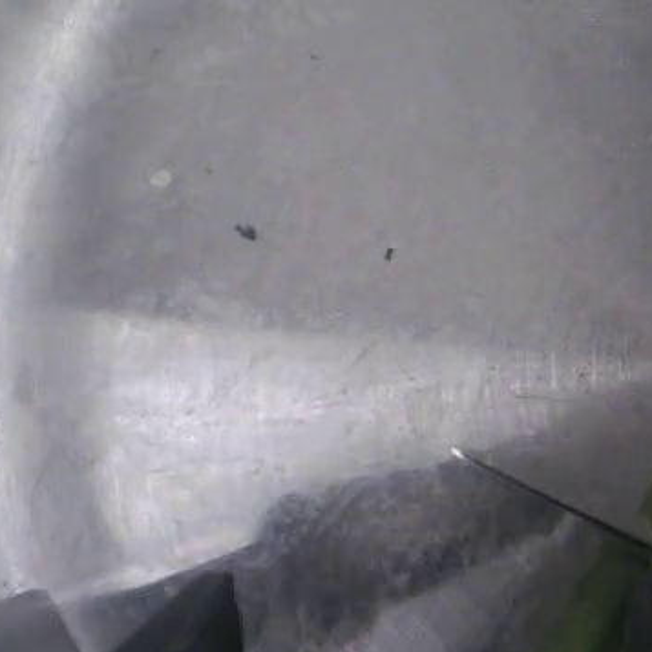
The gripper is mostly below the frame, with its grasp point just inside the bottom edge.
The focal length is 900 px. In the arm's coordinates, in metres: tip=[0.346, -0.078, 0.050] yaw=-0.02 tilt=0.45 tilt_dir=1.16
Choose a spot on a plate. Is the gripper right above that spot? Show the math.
Plate: pixel (302, 274)
Going straight down, the gripper lands at: (411, 609)
Gap right in the picture ≈ -0.017 m
Gap up in the picture ≈ 0.053 m
Picture right, in the arm's axes = (cos(yaw), sin(yaw)) = (cos(-0.02), sin(-0.02)) = (1.000, -0.020)
Picture up, in the arm's axes = (-sin(yaw), cos(yaw)) = (0.020, 1.000)
Move = gap right * picture right + gap up * picture up = -0.017 * (1.000, -0.020) + 0.053 * (0.020, 1.000) = (-0.016, 0.053) m
Target = tip + move = (0.346, -0.078) + (-0.016, 0.053) = (0.330, -0.025) m
Length of the move = sqrt((-0.016)^2 + 0.053^2) = 0.055 m
Lined up (within 0.02 m)? 0.055 >= 0.02, so no
